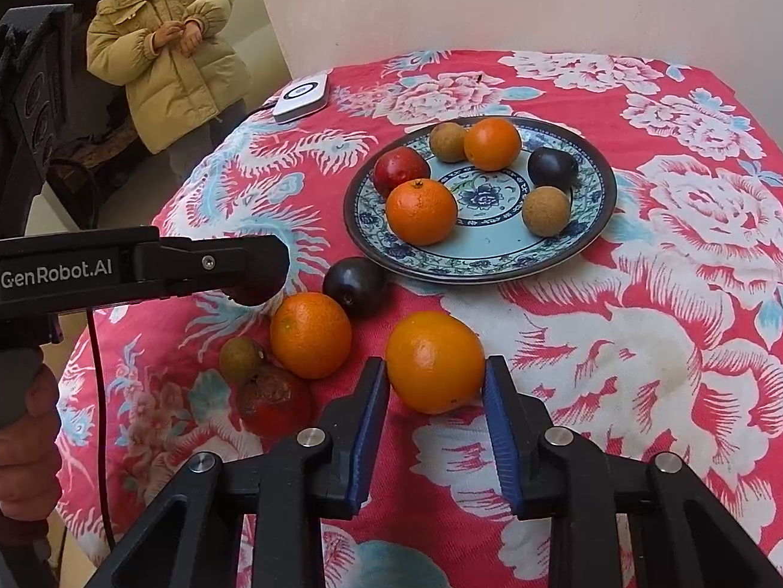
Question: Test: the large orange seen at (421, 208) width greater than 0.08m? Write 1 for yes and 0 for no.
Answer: 0

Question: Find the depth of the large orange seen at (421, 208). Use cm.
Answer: Along the camera's viewing axis, the large orange seen at (421, 208) is 16.4cm out.

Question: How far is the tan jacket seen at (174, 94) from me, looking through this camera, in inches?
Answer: The tan jacket seen at (174, 94) is at a depth of 25.0in.

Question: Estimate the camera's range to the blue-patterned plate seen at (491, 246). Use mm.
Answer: From the lens, the blue-patterned plate seen at (491, 246) is about 174mm away.

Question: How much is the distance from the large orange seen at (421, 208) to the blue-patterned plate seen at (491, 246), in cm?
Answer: The actual distance between the large orange seen at (421, 208) and the blue-patterned plate seen at (491, 246) is close to 3.8cm.

